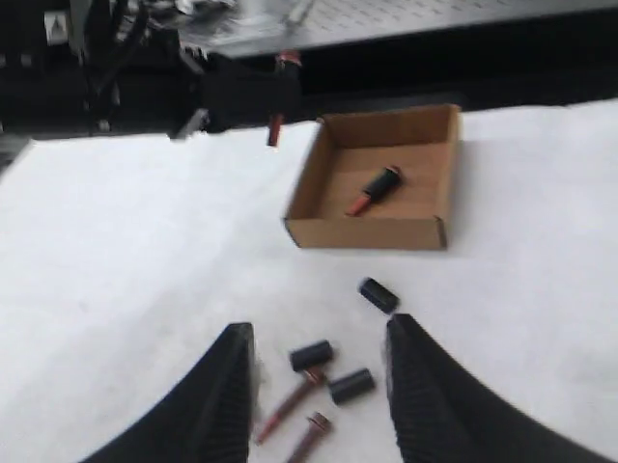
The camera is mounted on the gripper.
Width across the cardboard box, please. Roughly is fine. 14 centimetres.
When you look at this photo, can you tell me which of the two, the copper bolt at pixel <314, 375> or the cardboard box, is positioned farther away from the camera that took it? The cardboard box.
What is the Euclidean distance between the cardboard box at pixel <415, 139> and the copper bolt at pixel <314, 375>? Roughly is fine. 25 centimetres.
